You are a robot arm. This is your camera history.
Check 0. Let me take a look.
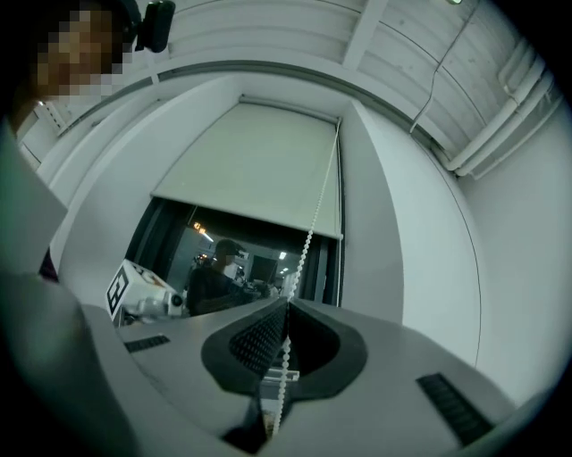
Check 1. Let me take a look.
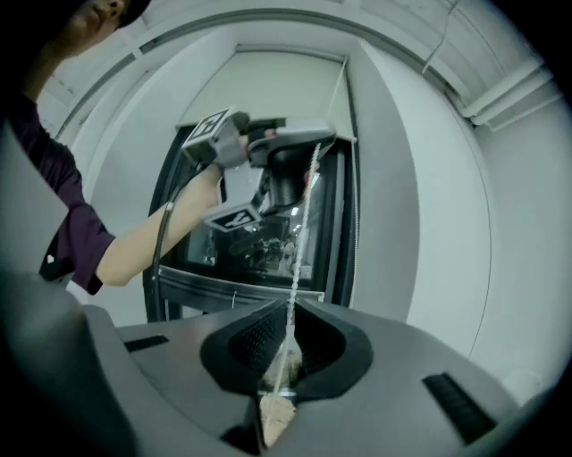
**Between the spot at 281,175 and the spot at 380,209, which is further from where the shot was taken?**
The spot at 380,209

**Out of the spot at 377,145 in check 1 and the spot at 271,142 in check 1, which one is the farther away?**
The spot at 377,145 in check 1

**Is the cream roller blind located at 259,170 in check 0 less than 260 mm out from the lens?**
No

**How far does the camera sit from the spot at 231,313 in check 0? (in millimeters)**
About 70 mm

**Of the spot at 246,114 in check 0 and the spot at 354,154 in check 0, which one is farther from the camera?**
The spot at 246,114 in check 0

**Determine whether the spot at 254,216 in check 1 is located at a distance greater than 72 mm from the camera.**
Yes

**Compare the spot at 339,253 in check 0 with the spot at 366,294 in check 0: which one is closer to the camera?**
The spot at 366,294 in check 0

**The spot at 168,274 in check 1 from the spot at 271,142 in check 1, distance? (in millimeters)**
About 565 mm

